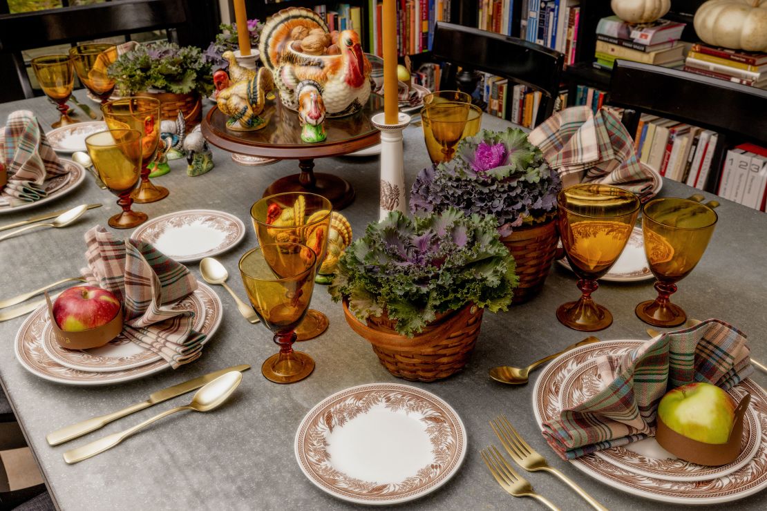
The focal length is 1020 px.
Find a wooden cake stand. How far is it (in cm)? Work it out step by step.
Location: (298, 149)
Edge pixels: (203, 135), (376, 143)
Size in the image = √((376 − 203)² + (143 − 135)²) = 173 px
Actual size ≈ 27.1 cm
Depth = focal length × actual size / size in the image = 1020 × 27.1 / 173 = 159.8 cm
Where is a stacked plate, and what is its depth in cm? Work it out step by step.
Location: (106, 355)
Edge pixels: (22, 364), (220, 322)
Size in the image = √((220 − 22)² + (364 − 322)²) = 202 px
Actual size ≈ 24.6 cm
Depth = focal length × actual size / size in the image = 1020 × 24.6 / 202 = 124.2 cm
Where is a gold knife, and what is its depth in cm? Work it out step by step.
Location: (137, 407)
Edge pixels: (48, 440), (246, 364)
Size in the image = √((246 − 48)² + (440 − 364)²) = 212 px
Actual size ≈ 24.1 cm
Depth = focal length × actual size / size in the image = 1020 × 24.1 / 212 = 116.0 cm
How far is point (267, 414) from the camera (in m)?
1.167
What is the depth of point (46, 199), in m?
1.637
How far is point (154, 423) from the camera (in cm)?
116.0
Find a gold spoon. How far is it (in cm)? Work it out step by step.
Location: (197, 405)
Edge pixels: (63, 460), (242, 378)
Size in the image = √((242 − 63)² + (460 − 378)²) = 197 px
Actual size ≈ 22.6 cm
Depth = focal length × actual size / size in the image = 1020 × 22.6 / 197 = 117.0 cm
